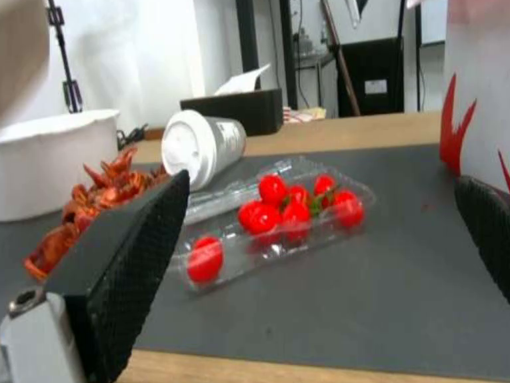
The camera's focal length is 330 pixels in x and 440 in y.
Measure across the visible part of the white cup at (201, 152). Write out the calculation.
Real span ≈ 12.6 cm
Edges: (162, 143), (236, 160)
Span in pixels = √((236 − 162)² + (160 − 143)²) = 76 px
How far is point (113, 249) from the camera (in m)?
0.080
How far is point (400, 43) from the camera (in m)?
2.513
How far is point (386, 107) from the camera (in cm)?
269.4
